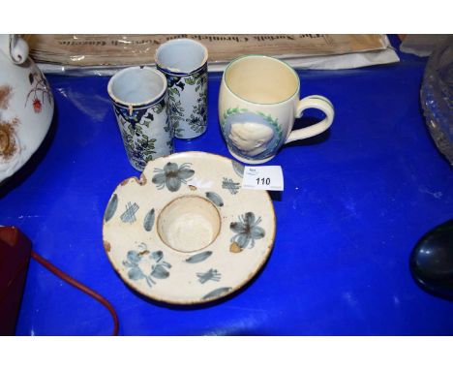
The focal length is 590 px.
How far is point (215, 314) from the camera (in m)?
0.526
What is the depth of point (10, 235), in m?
0.516
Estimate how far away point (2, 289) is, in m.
0.492
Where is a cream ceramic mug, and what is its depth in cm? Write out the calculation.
Position in the image: (264, 107)
Endpoints: (223, 76), (305, 138)
Apparent size = √((305 − 223)² + (138 − 76)²) = 103 px
True size ≈ 9.7 cm
Depth = focal length × true size / apparent size = 590 × 9.7 / 103 = 55.6 cm
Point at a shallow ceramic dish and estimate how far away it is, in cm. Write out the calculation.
Position in the image: (188, 230)
Endpoints: (103, 237), (275, 222)
Apparent size = √((275 − 103)² + (237 − 222)²) = 173 px
True size ≈ 15.4 cm
Depth = focal length × true size / apparent size = 590 × 15.4 / 173 = 52.5 cm
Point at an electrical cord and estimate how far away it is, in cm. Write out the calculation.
Position in the image: (78, 287)
Endpoints: (31, 251), (118, 322)
Apparent size = √((118 − 31)² + (322 − 251)²) = 112 px
True size ≈ 10.2 cm
Depth = focal length × true size / apparent size = 590 × 10.2 / 112 = 53.7 cm
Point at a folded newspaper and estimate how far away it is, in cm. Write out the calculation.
Position in the image: (219, 51)
Endpoints: (30, 51), (390, 48)
Apparent size = √((390 − 30)² + (51 − 48)²) = 360 px
True size ≈ 42.0 cm
Depth = focal length × true size / apparent size = 590 × 42.0 / 360 = 68.8 cm
